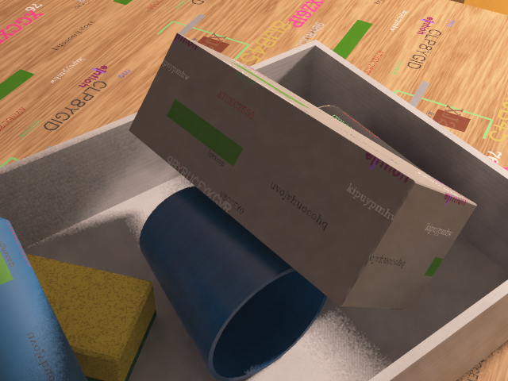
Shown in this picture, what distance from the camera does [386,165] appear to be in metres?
0.341

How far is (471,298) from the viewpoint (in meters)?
0.476

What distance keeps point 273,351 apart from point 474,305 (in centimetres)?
12.7

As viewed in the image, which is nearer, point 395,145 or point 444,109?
point 395,145

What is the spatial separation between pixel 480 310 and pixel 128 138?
0.867 ft

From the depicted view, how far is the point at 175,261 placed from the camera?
0.406 metres

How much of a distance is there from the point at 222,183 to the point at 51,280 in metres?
0.127

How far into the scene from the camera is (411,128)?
51.3 cm

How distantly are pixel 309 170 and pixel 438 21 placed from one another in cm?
44.2

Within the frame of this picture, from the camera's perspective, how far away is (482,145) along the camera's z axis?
1.959 ft

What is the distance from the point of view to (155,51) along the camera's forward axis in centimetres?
68.7

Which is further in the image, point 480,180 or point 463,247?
point 463,247

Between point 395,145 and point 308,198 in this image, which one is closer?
point 308,198

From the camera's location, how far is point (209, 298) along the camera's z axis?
0.380m

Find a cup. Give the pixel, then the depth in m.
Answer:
(221,280), 0.380 m

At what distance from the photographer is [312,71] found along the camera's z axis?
1.912 feet

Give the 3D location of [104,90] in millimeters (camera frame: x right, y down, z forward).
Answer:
(-137, -92, 640)

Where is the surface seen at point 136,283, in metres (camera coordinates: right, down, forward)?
(-0.073, 0.058, 0.434)
